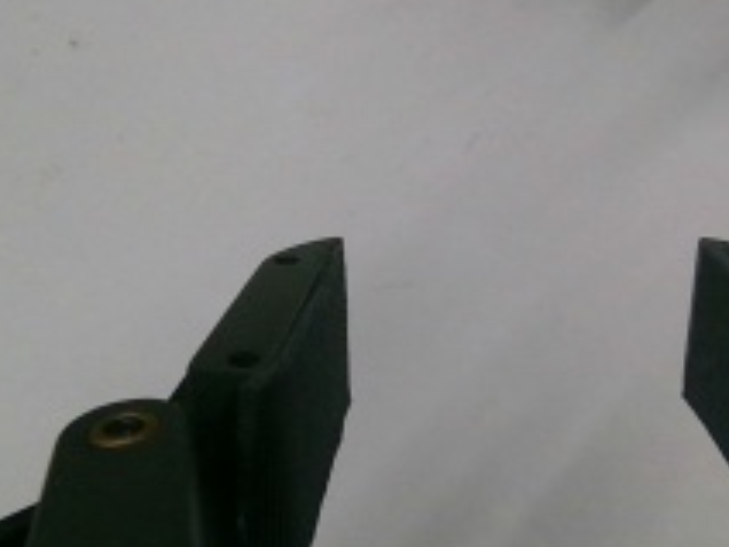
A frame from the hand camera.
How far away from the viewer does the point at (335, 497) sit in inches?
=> 6.6
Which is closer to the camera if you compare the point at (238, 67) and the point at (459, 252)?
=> point at (459, 252)
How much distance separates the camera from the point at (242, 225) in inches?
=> 8.1
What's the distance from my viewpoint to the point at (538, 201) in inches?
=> 8.0
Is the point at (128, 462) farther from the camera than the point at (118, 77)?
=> nope
